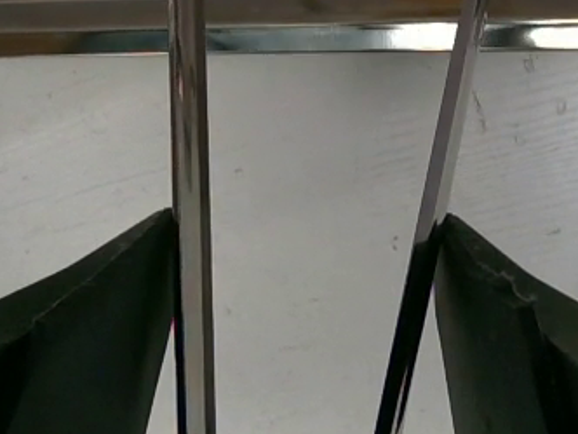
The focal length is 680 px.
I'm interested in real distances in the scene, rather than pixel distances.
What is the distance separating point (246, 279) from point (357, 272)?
0.162 feet

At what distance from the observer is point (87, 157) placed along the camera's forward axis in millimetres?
292

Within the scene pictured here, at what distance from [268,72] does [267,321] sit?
11.3cm

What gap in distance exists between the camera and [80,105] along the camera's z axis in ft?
0.922

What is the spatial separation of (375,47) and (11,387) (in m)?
0.184

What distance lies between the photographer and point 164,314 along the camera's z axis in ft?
0.464

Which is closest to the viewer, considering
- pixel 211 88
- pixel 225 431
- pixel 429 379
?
pixel 211 88

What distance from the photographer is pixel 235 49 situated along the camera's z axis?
9.74 inches

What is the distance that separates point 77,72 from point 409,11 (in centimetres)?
13.6

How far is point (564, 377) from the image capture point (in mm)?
68

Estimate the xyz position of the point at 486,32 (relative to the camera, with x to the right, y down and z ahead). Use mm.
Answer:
(66, -61, 218)

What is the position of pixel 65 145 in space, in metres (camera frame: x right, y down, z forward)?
(-0.094, -0.031, 0.292)

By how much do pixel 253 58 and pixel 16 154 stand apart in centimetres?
11.9

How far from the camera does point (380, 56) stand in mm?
239

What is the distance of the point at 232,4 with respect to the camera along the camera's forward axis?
24.1cm

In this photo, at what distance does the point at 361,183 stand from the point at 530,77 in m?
0.075

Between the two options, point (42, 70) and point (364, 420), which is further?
point (364, 420)

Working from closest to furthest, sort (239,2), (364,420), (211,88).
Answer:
(239,2), (211,88), (364,420)

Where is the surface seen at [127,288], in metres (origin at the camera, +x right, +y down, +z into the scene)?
(-0.026, 0.011, 0.115)

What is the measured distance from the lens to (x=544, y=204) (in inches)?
9.78

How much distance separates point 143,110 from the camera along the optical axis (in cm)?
27.4

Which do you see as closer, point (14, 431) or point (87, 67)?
point (14, 431)
